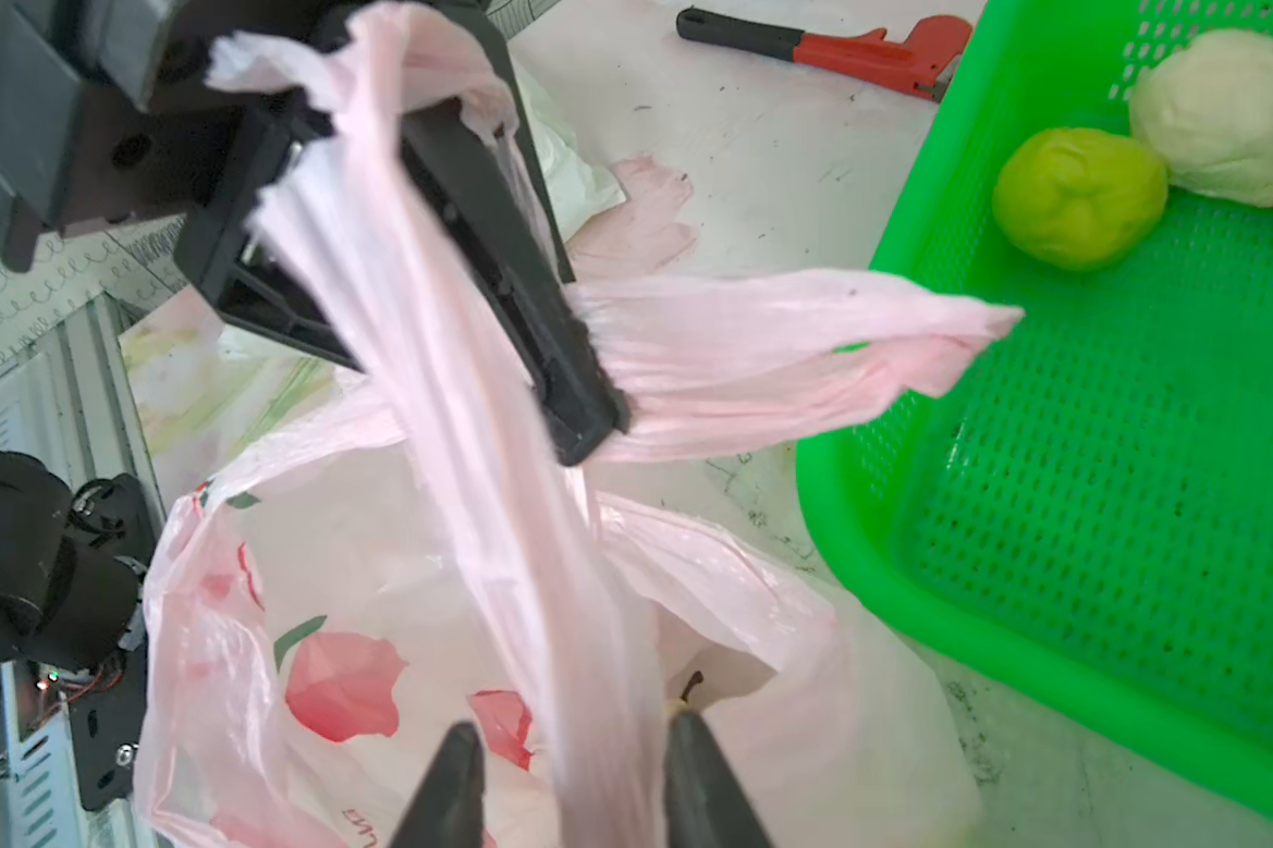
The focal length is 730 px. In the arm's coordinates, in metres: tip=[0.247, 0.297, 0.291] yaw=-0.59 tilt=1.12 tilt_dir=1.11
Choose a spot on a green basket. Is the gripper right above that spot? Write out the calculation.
Green basket: pixel (1245, 513)
Going straight down, the gripper lands at: (568, 760)
Gap right in the image: about 0.237 m
Gap up in the image: about 0.122 m
Image right, in the arm's axes = (cos(yaw), sin(yaw)) = (cos(-0.59), sin(-0.59)) = (0.831, -0.556)
Image up, in the arm's axes = (-sin(yaw), cos(yaw)) = (0.556, 0.831)
Move = gap right * image right + gap up * image up = 0.237 * (0.831, -0.556) + 0.122 * (0.556, 0.831) = (0.265, -0.030) m
Target = tip + move = (0.247, 0.297) + (0.265, -0.030) = (0.512, 0.267) m
Length of the move = sqrt(0.265^2 + (-0.030)^2) = 0.267 m
Lined up (within 0.02 m)? 0.267 >= 0.02, so no
